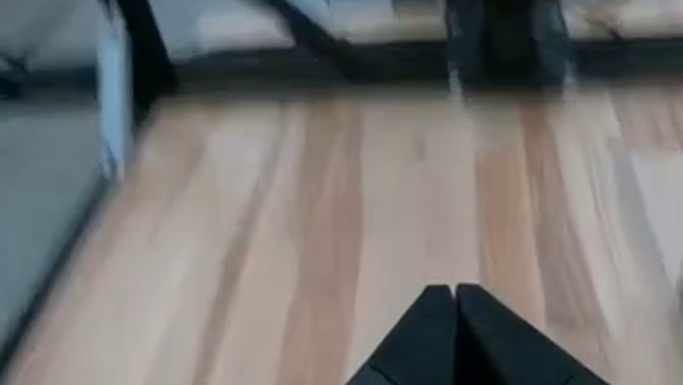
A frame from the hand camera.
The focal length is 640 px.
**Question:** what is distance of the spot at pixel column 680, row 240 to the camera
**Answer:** 44.1 centimetres

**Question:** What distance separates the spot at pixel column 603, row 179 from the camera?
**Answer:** 49.9 centimetres

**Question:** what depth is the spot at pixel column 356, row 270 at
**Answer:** 47.0 centimetres

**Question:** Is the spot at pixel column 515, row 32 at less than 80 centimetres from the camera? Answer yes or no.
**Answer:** Yes

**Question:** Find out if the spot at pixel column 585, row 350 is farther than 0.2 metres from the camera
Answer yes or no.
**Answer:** Yes

